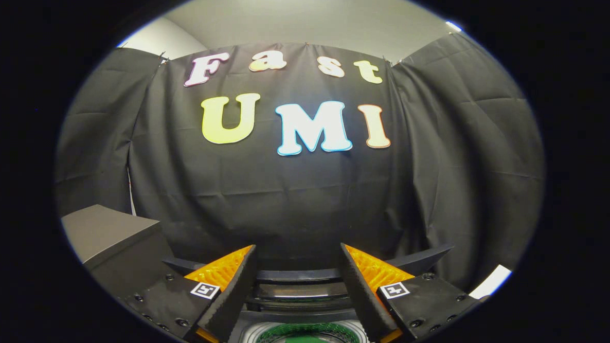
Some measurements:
which of the surface at x=180, y=197 and the surface at x=379, y=129 does the camera see from farther away
Answer: The surface at x=379, y=129
In this picture, how far from the camera is the surface at x=402, y=233 in m?
Answer: Approx. 0.852 m
How far is the surface at x=254, y=138 away from the surface at x=379, y=129 in m?
Answer: Approx. 0.684 m
Distance of the surface at x=254, y=138 from the lens in m?
Answer: Approx. 0.790 m
I'm checking: the surface at x=432, y=134 further than 2 m from the camera?
Answer: No
From where this photo was taken, how far away is the surface at x=415, y=227 in m?
Answer: Approx. 0.722 m
What depth would a depth sensor at the camera report for the surface at x=326, y=139 in m?
Answer: Approx. 0.811 m
Let me check the distance from the surface at x=432, y=134 to the surface at x=415, y=227. Use m.
Answer: Approx. 0.602 m
